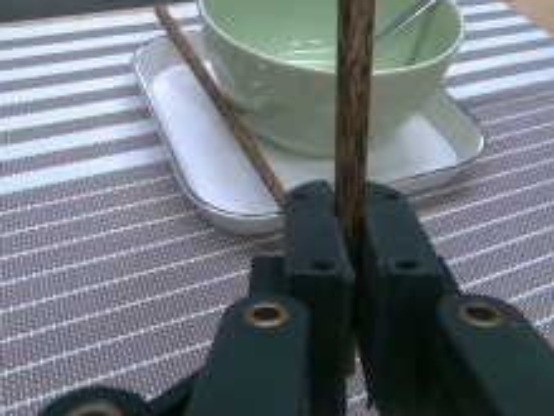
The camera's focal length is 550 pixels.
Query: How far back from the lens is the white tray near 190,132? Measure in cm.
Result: Around 27.5 cm
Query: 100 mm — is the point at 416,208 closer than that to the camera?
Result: No
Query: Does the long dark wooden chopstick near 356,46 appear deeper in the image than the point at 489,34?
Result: No
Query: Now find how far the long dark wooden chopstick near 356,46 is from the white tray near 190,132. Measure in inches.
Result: Around 7.9 in
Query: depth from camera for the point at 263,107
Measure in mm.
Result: Around 235 mm
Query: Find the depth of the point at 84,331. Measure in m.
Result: Around 0.198 m
